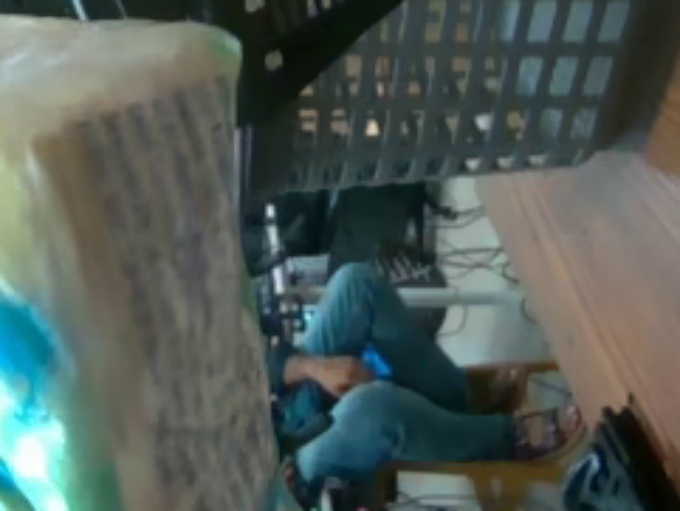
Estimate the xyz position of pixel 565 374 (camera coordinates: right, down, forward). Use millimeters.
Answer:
(174, 93, 763)

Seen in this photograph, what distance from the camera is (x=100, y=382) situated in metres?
0.066

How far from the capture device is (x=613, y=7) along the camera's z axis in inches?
22.95

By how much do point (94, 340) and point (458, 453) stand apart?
1911 millimetres

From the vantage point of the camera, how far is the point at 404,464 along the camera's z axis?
6.172 feet

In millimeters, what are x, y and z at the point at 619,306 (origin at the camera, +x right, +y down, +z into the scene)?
(191, 35, 683)

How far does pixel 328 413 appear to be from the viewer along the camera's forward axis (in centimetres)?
200.9

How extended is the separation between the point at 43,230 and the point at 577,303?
719 mm

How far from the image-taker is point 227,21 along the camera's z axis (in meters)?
0.263

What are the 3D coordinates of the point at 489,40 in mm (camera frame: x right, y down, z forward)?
(88, -131, 579)

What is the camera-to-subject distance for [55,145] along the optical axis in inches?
2.37

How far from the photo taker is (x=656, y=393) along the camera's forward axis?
627 millimetres

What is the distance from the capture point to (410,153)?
61.7 cm

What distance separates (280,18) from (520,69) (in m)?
0.352

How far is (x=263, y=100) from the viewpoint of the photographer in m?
0.281
